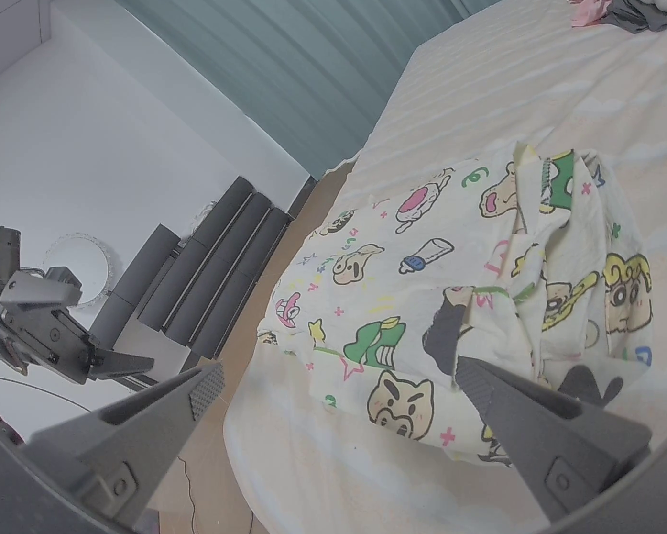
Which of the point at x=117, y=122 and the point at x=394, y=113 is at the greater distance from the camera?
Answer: The point at x=117, y=122
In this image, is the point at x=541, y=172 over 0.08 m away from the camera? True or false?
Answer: True
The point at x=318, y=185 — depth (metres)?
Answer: About 2.13 m
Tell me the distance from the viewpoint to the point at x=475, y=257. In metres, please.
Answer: About 0.14 m
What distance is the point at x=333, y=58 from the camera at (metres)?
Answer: About 1.22 m
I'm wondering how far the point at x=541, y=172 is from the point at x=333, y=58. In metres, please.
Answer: About 1.65 m
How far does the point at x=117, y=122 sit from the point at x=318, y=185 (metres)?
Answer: About 1.73 m
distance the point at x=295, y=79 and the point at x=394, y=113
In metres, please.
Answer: About 1.34 m
